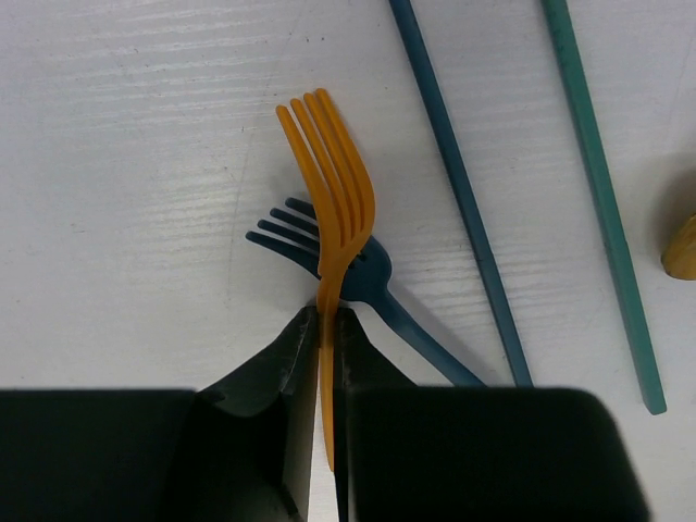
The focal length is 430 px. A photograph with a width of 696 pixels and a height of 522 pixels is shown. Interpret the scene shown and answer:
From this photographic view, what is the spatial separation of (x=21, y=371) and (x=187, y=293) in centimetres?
7.9

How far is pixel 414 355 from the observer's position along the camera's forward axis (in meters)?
0.158

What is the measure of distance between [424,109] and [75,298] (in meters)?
0.123

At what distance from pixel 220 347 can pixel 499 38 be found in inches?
5.02

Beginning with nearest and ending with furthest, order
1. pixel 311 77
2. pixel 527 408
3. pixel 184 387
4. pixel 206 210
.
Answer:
pixel 527 408 → pixel 311 77 → pixel 206 210 → pixel 184 387

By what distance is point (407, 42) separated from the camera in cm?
9.5

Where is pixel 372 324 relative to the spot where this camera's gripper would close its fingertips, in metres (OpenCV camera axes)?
(0.015, 0.003, -0.003)

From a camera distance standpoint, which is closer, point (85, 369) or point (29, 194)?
point (29, 194)

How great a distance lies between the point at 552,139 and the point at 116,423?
0.381ft

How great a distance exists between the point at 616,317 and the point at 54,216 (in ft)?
0.608

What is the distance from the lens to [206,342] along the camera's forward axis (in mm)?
151

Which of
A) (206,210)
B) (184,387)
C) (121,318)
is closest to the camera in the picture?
(206,210)

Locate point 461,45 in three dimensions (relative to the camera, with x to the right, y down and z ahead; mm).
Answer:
(27, -51, 97)

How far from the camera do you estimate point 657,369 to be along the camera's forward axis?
17.0 centimetres

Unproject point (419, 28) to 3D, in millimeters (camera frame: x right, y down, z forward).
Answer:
(17, -53, 94)

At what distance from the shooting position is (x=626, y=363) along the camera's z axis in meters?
0.168

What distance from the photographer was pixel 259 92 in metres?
0.101

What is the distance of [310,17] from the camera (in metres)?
0.092

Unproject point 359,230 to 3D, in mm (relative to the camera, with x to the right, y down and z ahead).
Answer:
(4, -11, 121)

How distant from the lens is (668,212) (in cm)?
12.5

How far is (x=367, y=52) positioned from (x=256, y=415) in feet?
0.267

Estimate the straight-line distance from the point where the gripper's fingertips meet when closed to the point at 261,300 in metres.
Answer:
0.024

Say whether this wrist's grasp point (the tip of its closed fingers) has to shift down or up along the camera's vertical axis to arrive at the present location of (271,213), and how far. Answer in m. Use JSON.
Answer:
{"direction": "up", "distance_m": 0.032}

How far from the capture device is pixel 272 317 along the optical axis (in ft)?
0.476

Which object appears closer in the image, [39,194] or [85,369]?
[39,194]

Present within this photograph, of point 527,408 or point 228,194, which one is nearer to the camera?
point 527,408

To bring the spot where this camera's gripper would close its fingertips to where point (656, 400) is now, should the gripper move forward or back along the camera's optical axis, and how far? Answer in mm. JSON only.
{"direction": "forward", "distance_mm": 33}
